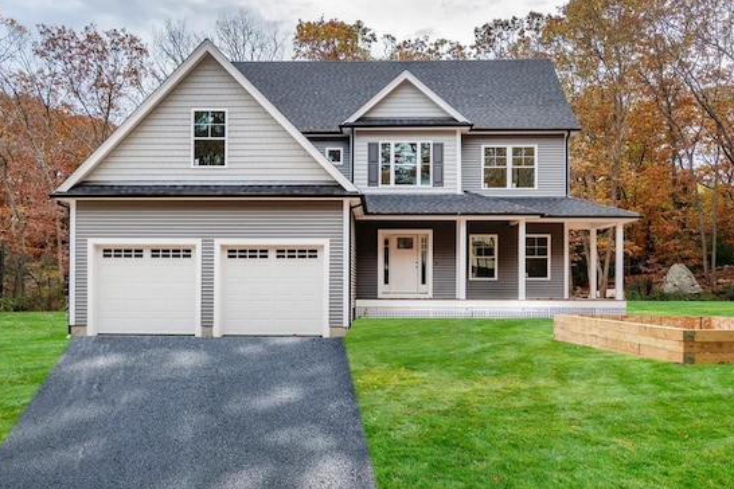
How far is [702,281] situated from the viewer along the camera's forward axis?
28.2 m

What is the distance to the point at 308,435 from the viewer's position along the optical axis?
6.73 meters

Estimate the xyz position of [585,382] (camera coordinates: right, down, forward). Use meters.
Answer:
(3.22, 2.03, 8.00)

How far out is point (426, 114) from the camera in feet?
55.1

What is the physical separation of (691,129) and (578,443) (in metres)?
28.7

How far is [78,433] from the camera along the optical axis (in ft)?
22.5

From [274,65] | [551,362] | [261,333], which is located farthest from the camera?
[274,65]

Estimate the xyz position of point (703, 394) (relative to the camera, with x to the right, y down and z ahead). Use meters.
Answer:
(4.42, 1.97, 7.16)

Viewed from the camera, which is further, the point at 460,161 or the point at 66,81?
the point at 66,81

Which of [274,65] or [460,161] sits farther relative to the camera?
[274,65]

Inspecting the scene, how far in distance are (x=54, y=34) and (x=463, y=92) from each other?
742 inches

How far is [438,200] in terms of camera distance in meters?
16.2

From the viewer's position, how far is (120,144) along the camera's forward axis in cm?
1261

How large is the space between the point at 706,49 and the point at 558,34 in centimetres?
675

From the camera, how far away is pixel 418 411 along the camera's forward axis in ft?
23.5

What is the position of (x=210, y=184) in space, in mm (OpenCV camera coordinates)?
(-3703, -1414, 12622)

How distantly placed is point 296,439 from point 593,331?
611 cm

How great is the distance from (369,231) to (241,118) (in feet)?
19.5

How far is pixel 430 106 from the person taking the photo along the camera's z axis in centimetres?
1678

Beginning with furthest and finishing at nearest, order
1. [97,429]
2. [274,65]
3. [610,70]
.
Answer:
1. [610,70]
2. [274,65]
3. [97,429]

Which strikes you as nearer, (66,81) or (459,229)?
(459,229)

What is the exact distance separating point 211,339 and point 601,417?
8.04 meters

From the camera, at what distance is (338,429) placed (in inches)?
269
